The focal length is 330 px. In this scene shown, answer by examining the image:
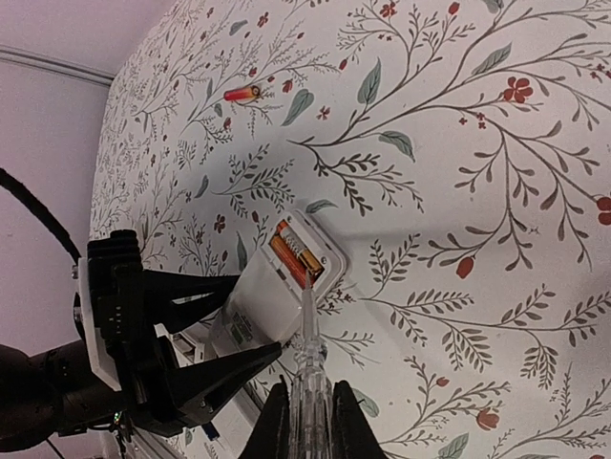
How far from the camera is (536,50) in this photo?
4.80 inches

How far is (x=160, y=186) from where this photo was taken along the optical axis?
371 millimetres

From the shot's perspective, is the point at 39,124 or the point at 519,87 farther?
the point at 39,124

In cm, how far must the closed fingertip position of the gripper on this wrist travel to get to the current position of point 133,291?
8.4

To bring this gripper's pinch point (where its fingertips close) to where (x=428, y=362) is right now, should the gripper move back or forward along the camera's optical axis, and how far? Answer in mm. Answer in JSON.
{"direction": "forward", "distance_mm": 59}

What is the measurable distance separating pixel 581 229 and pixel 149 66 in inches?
24.06

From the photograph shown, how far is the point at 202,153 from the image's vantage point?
0.310 m

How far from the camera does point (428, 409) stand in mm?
148

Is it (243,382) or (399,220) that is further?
(243,382)

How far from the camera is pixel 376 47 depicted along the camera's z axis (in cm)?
18.7

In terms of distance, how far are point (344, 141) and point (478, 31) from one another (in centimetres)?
10.8

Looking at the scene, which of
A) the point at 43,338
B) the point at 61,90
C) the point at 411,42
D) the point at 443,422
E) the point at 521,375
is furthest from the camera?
the point at 61,90

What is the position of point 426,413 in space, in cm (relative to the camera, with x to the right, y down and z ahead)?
(6.4, 10.0, 14.8)

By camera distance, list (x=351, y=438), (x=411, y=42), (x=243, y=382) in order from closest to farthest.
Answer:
(x=351, y=438)
(x=411, y=42)
(x=243, y=382)

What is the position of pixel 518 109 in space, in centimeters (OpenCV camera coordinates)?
(10.4, -5.8, 13.0)

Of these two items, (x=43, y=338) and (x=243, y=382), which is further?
(x=43, y=338)

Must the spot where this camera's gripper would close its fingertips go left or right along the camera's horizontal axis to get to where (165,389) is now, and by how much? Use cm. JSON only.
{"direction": "left", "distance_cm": 8.3}

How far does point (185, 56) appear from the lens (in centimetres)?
37.5

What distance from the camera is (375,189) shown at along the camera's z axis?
182 mm

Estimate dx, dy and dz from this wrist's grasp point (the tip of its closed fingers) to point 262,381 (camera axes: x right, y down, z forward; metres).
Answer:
(-0.036, 0.065, 0.137)

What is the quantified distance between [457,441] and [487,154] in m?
0.149

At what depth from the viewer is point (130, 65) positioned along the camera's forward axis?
1.899 feet

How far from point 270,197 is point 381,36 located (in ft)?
0.453

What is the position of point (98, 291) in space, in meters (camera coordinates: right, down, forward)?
(-0.086, 0.026, 0.114)

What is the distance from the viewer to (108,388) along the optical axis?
16.0 cm

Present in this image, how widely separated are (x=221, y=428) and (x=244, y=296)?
150 mm

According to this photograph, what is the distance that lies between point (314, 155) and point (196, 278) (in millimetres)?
118
